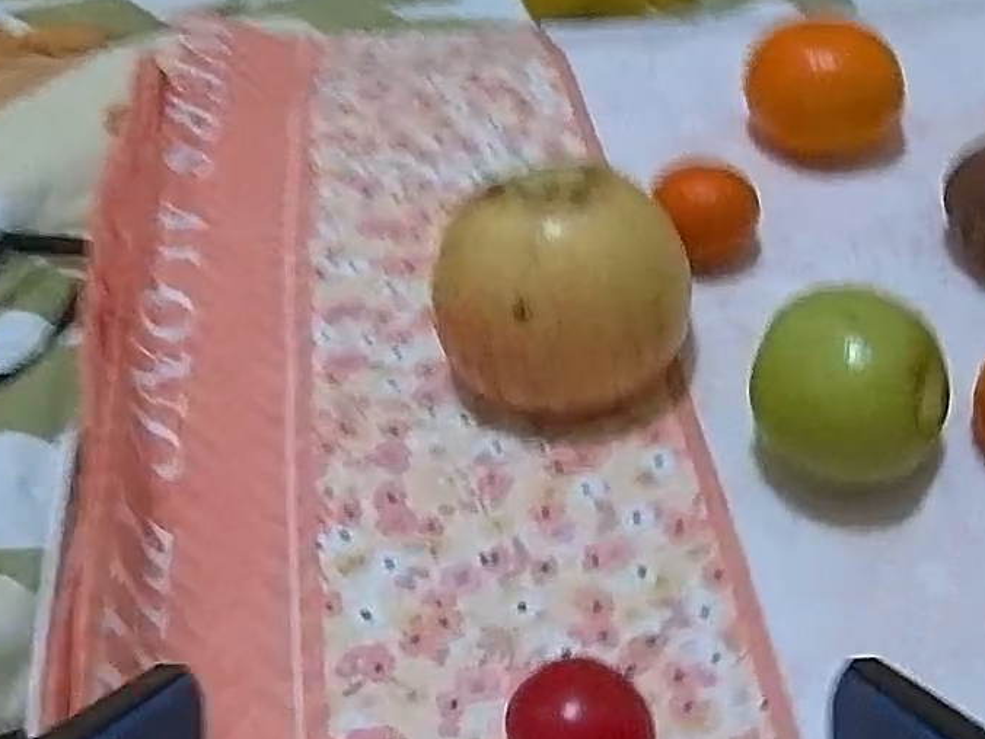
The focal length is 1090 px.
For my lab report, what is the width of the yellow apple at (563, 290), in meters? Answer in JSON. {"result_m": 0.07}
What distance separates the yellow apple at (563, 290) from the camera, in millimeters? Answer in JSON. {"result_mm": 277}
